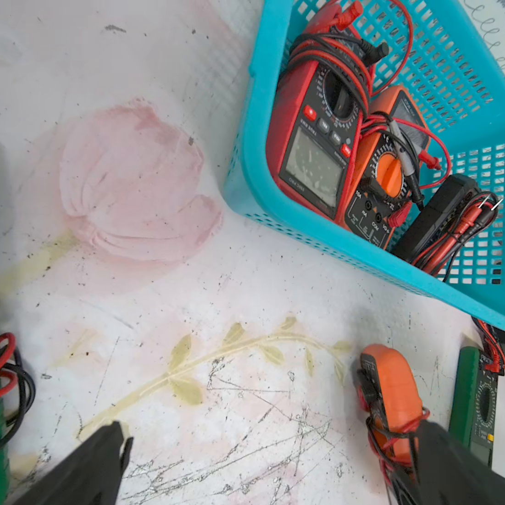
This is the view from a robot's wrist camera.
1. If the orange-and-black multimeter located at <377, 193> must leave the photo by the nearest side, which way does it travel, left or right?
right
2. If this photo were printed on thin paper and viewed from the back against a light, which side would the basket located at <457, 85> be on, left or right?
left
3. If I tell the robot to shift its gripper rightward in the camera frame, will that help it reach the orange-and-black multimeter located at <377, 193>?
yes
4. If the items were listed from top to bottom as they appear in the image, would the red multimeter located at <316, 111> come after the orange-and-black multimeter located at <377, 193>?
no
